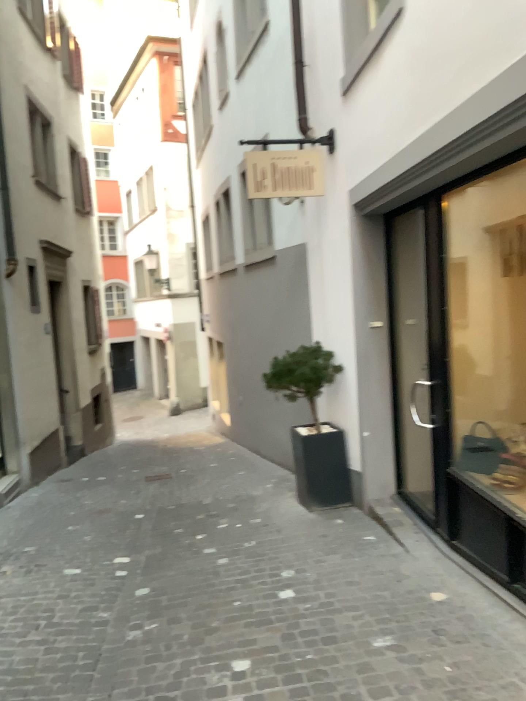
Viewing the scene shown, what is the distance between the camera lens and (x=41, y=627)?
3.11 metres

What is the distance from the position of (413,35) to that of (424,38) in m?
0.23

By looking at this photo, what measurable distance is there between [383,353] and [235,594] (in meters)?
2.29

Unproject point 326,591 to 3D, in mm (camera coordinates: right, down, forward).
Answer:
(359, 1391, 3287)

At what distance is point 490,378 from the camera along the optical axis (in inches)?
146

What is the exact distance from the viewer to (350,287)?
479cm

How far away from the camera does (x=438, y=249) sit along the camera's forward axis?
3.67 meters

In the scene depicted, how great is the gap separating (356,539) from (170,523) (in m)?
1.67

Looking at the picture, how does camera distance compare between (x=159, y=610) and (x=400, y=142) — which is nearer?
(x=159, y=610)

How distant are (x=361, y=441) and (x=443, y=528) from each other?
41.2 inches

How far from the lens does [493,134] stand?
2.84 m

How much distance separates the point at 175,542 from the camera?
4.46 meters

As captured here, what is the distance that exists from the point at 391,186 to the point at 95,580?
3.32 m

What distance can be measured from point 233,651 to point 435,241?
103 inches

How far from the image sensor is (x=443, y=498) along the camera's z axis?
4047 mm

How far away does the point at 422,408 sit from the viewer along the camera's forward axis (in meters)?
4.69

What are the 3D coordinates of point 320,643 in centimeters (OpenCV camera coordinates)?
(27, 138, 270)

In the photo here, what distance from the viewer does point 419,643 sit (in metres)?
2.63

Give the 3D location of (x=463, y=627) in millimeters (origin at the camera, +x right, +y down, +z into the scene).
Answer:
(937, 1325, 2738)
